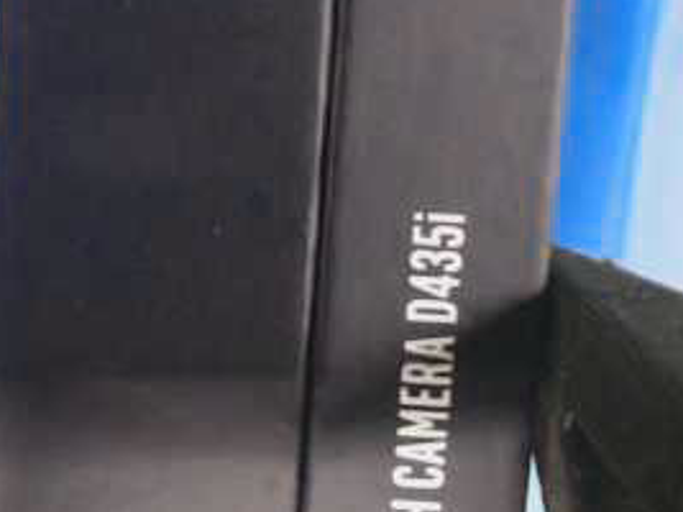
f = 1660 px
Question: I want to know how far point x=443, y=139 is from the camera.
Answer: 5.4 inches.

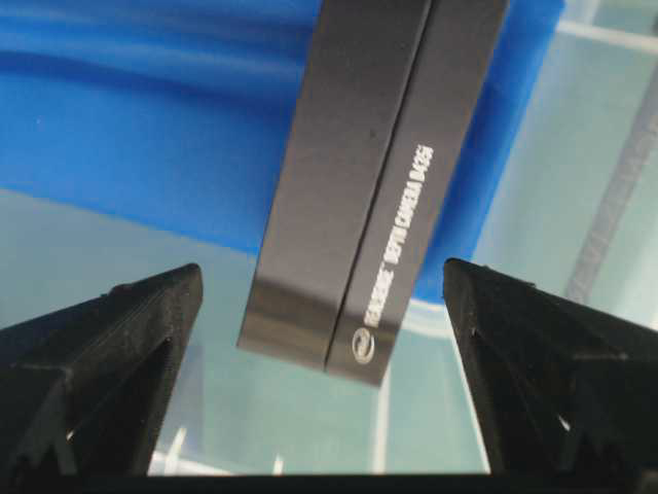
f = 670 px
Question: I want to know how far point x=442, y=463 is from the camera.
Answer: 9.2 inches.

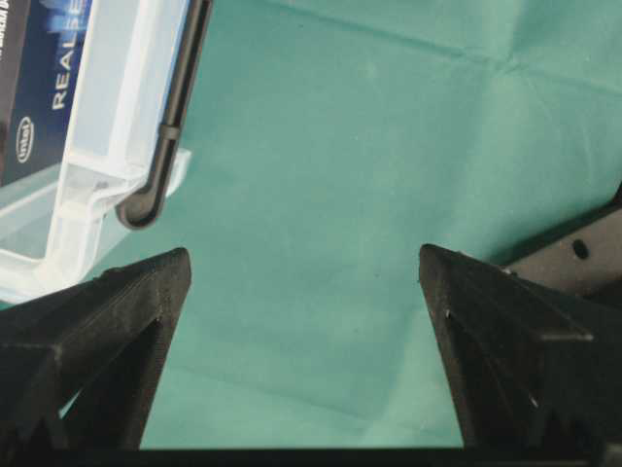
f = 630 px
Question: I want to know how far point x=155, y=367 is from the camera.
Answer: 5.3 inches.

